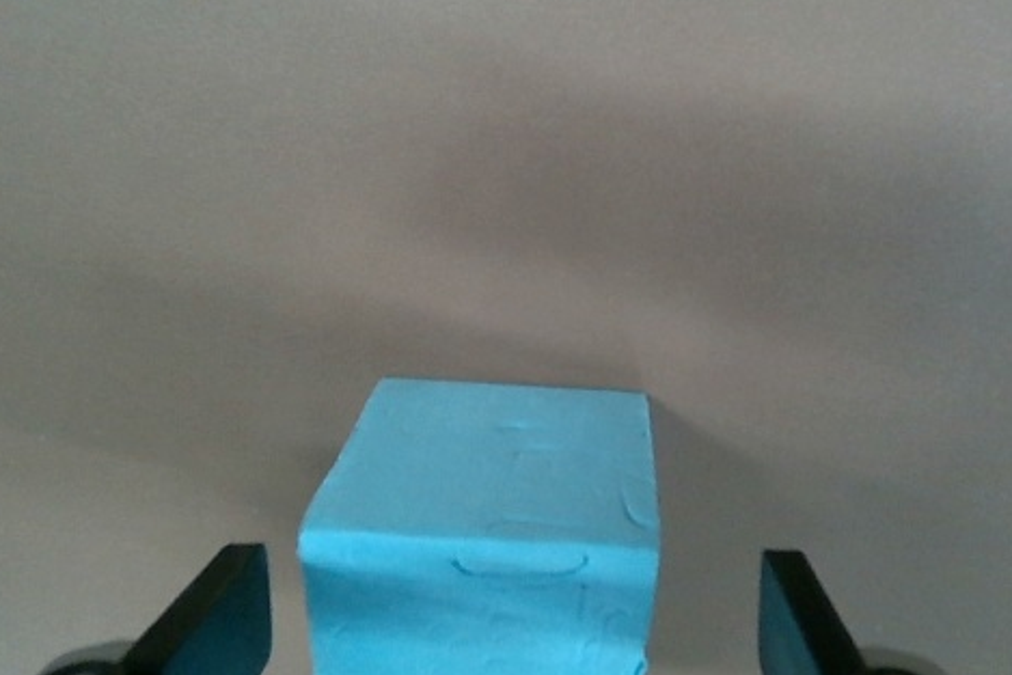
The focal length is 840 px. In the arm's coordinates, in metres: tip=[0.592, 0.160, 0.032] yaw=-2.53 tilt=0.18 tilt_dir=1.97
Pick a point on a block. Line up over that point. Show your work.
Block: at (477, 540)
Where the gripper would land: (522, 567)
Error right in the picture: about -0.004 m
Error up in the picture: about 0.021 m
Picture right, in the arm's axes = (cos(yaw), sin(yaw)) = (cos(-2.53), sin(-2.53)) = (-0.819, -0.574)
Picture up, in the arm's axes = (-sin(yaw), cos(yaw)) = (0.574, -0.819)
Move = error right * picture right + error up * picture up = -0.004 * (-0.819, -0.574) + 0.021 * (0.574, -0.819) = (0.015, -0.015) m
Target = tip + move = (0.592, 0.160) + (0.015, -0.015) = (0.607, 0.145) m
Length of the move = sqrt(0.015^2 + (-0.015)^2) = 0.021 m
Lined up already (within 0.02 m)? 0.021 >= 0.02, so no
